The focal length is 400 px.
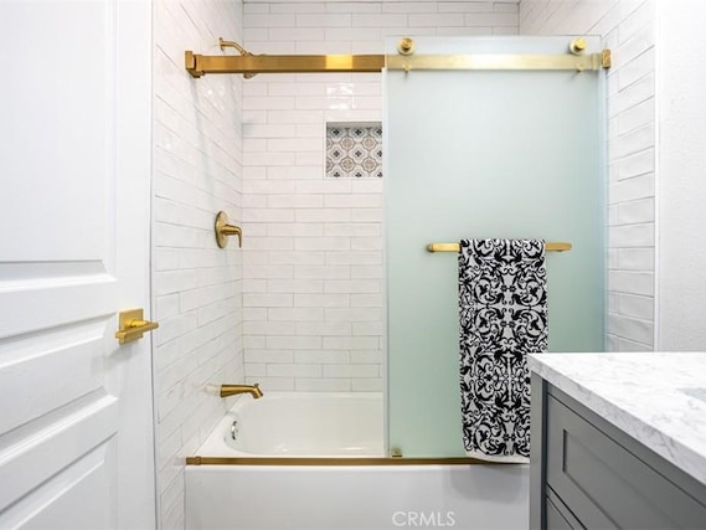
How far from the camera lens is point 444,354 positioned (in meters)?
1.48

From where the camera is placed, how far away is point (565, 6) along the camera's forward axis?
1.75 m

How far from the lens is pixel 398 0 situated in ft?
7.29

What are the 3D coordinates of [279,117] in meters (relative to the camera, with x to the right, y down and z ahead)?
(-0.41, -0.83, 2.23)

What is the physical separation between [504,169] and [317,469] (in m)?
1.29

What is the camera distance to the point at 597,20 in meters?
1.52

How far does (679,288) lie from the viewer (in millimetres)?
1151

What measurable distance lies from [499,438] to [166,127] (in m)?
1.50

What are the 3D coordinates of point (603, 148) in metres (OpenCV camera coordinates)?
(0.92, -0.43, 1.46)

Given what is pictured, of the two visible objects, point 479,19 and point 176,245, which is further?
point 479,19

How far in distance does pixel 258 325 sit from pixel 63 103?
5.38ft

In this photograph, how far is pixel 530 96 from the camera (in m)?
1.47

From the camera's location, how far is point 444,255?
1468mm

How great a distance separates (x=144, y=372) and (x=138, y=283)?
0.82 ft

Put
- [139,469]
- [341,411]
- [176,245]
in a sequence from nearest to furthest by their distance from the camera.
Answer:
[139,469] → [176,245] → [341,411]

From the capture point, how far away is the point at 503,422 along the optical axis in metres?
1.36

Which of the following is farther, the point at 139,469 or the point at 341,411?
the point at 341,411

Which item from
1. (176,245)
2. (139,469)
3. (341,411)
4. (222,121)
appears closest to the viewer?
(139,469)

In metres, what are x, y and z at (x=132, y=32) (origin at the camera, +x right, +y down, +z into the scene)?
(-0.57, -0.60, 1.02)

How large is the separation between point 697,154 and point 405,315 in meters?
0.97

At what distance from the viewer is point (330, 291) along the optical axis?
2.26m

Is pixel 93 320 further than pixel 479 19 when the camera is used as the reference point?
No

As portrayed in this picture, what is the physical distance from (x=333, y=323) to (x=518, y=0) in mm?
2082
